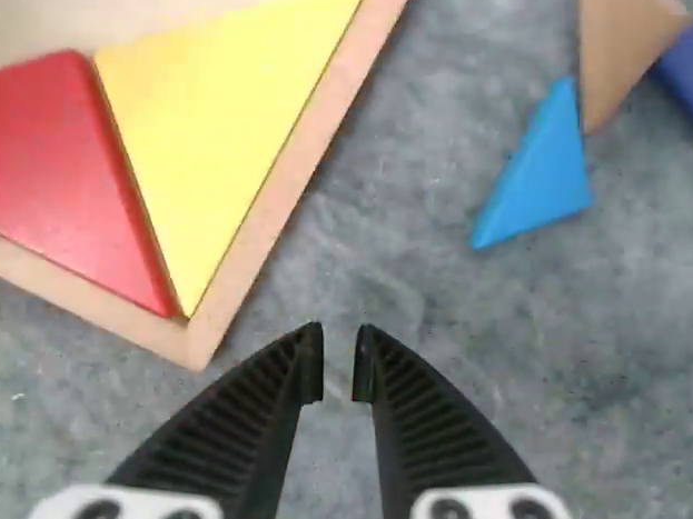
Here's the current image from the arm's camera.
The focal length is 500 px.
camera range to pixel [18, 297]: 0.140 meters
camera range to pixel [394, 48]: 0.134 meters
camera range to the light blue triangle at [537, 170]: 0.131 meters
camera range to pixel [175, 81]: 0.125 meters
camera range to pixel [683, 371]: 0.152 meters
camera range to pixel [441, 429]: 0.093 meters
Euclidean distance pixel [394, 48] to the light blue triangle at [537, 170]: 0.050 meters
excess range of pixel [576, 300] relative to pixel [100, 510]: 0.075 meters
